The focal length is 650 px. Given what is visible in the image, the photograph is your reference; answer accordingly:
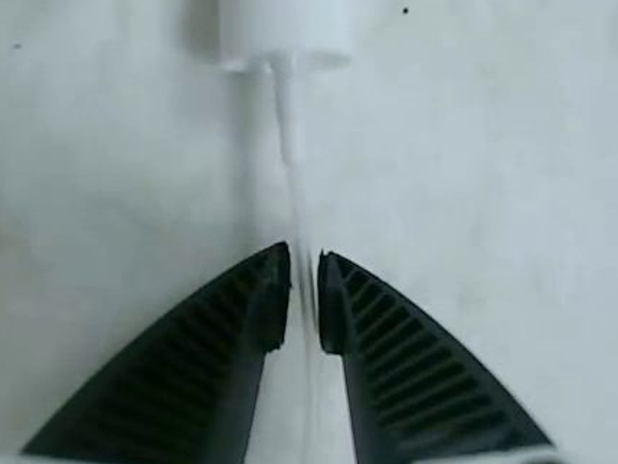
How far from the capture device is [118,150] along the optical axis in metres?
0.13

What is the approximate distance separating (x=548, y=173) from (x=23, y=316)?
0.382ft

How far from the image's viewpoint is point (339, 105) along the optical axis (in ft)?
0.45

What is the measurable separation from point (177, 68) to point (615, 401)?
13.0 centimetres

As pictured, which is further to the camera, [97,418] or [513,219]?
[513,219]

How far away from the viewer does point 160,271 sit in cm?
13.4

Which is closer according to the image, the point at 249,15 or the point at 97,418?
the point at 97,418

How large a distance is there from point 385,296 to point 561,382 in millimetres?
68

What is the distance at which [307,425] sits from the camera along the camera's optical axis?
14.5 cm

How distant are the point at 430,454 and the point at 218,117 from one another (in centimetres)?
7.8

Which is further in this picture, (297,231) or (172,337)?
(297,231)

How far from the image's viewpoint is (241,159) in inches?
5.29

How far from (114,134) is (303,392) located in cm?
6.7

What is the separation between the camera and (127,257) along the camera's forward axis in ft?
0.43

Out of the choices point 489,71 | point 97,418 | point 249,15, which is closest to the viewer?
point 97,418

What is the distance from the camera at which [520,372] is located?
15.4 cm

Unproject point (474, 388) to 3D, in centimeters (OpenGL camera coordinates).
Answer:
(2.4, -2.3, -9.6)

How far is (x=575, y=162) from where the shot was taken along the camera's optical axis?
15.1 cm

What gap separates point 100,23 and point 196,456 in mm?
83

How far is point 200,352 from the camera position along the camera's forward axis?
0.10 metres

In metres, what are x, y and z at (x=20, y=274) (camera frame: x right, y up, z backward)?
(-0.055, -0.008, -0.129)

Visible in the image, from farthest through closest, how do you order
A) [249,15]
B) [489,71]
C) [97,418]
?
1. [489,71]
2. [249,15]
3. [97,418]

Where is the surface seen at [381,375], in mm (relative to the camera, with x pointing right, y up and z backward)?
(11, -22, -100)
